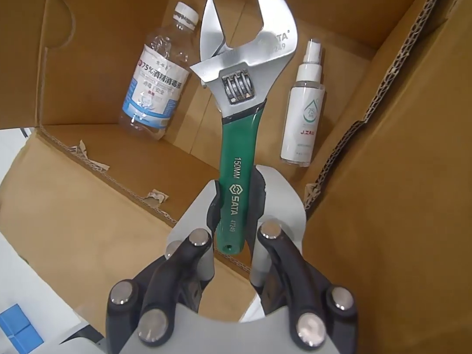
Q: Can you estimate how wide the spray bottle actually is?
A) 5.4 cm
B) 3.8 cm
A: B
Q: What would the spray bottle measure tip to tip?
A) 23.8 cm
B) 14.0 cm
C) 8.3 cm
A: B
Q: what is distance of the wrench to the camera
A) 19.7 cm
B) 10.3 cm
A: B
